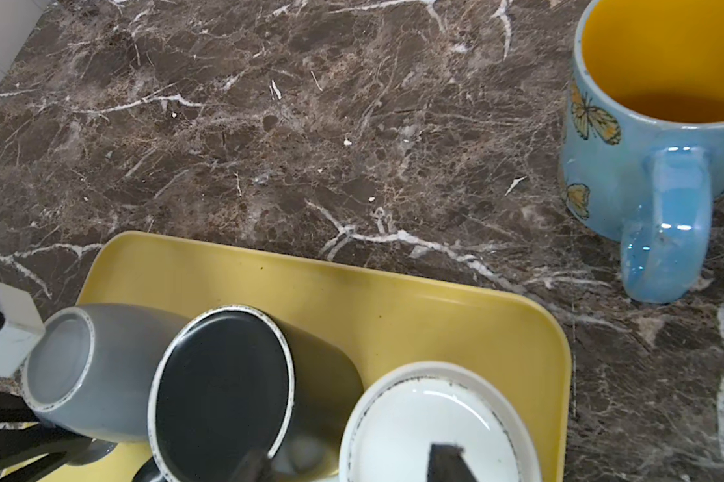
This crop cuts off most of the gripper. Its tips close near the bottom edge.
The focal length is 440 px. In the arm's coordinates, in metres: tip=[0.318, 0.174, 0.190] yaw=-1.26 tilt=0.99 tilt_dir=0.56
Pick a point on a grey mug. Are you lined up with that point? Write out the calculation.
Grey mug: pixel (105, 369)
Spot straight below the gripper: (459, 465)
Gap right in the picture ≈ -0.165 m
Gap up in the picture ≈ 0.043 m
Picture right, in the arm's axes = (cos(yaw), sin(yaw)) = (cos(-1.26), sin(-1.26)) = (0.306, -0.952)
Picture up, in the arm's axes = (-sin(yaw), cos(yaw)) = (0.952, 0.306)
Move = gap right * picture right + gap up * picture up = -0.165 * (0.306, -0.952) + 0.043 * (0.952, 0.306) = (-0.010, 0.170) m
Target = tip + move = (0.318, 0.174) + (-0.010, 0.170) = (0.308, 0.344) m
Distance to move = sqrt((-0.010)^2 + 0.170^2) = 0.170 m
Lined up (within 0.02 m)? 0.170 >= 0.02, so no
